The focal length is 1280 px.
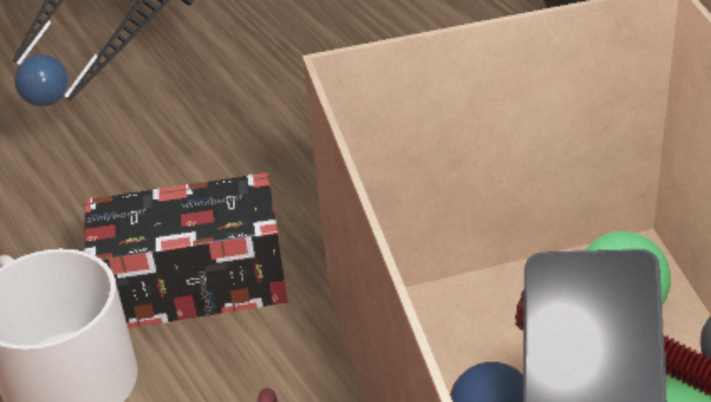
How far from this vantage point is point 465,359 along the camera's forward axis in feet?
2.928

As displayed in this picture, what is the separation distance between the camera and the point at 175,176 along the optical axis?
1073mm

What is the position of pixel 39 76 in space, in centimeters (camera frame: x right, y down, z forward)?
(-23.4, -9.3, 97.2)

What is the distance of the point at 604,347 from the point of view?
64.9 cm

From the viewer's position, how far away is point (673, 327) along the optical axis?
0.900 meters

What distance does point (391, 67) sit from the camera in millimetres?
822

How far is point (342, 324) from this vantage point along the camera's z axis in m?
0.903

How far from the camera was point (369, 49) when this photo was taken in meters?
0.809

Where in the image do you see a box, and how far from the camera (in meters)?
[190, 248], 0.903 meters

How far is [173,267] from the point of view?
0.912 m
